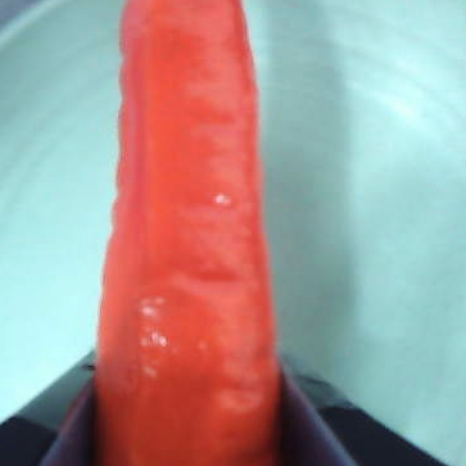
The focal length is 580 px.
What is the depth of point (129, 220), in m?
0.107
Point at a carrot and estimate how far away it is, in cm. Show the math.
Pixel: (186, 268)
Edge pixels: (107, 254), (266, 254)
Size in the image = 266 - 107 = 159 px
Physical size ≈ 3.0 cm
Distance from the camera = focal length · physical size / size in the image = 580 · 3.0 / 159 = 10.9 cm
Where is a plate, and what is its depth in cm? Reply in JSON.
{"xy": [411, 203], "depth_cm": 15.6}
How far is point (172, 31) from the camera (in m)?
0.113
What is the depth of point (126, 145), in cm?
11.3
